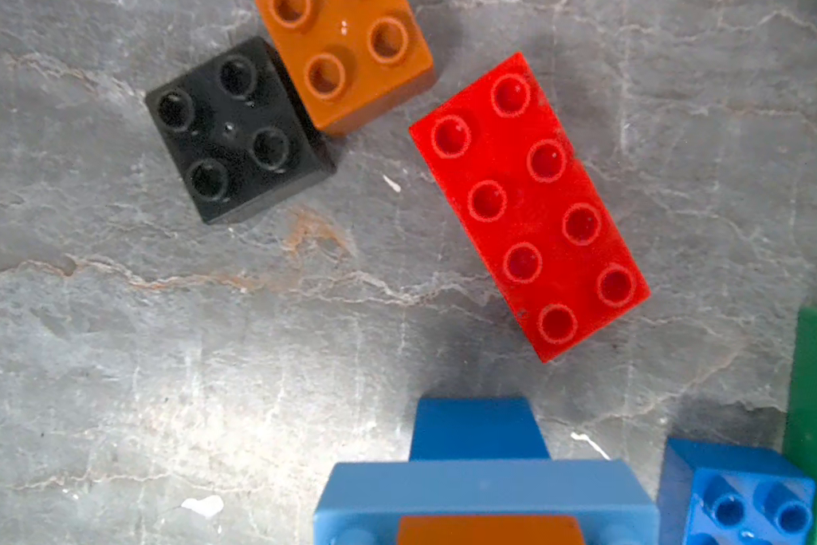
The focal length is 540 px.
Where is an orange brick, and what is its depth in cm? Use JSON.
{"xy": [337, 15], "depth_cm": 12.3}
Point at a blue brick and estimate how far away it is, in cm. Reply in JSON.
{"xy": [736, 497], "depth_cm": 13.5}
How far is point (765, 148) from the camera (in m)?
0.146
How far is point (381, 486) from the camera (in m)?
0.105
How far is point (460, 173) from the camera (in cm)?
12.8
